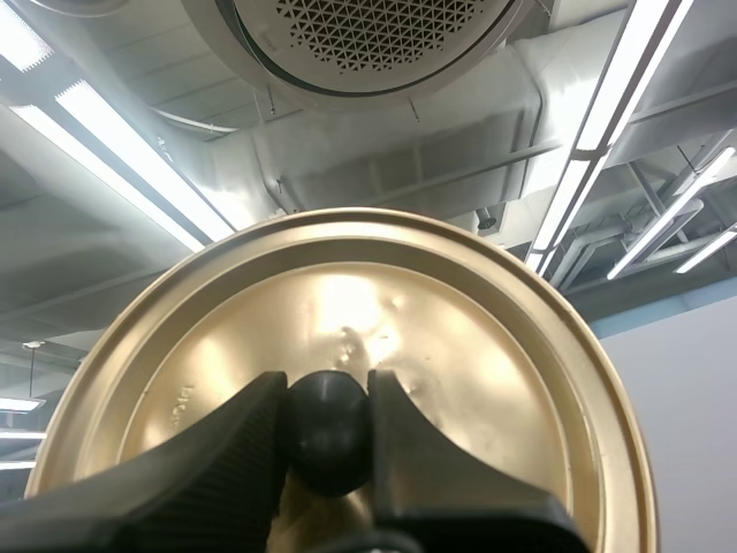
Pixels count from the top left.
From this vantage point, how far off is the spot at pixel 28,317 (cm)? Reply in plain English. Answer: The photo places the spot at pixel 28,317 at a depth of 242 cm.
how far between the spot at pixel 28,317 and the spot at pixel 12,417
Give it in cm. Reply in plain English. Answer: The segment joining the spot at pixel 28,317 and the spot at pixel 12,417 has a length of 255 cm.
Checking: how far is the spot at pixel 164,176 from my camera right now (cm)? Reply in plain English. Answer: The spot at pixel 164,176 is at a depth of 158 cm.
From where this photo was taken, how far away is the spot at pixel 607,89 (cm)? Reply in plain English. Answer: The camera is separated from the spot at pixel 607,89 by 170 cm.
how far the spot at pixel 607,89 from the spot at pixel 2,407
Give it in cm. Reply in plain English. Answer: The real-world distance between the spot at pixel 607,89 and the spot at pixel 2,407 is approximately 438 cm.
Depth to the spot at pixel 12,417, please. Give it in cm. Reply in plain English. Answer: The camera is separated from the spot at pixel 12,417 by 415 cm.
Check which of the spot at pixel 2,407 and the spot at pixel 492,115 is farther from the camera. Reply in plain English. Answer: In terms of distance to the camera, between the spot at pixel 2,407 and the spot at pixel 492,115 the larger belongs to the spot at pixel 2,407.
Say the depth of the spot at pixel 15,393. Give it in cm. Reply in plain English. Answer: The distance between the lens and the spot at pixel 15,393 is 372 cm.
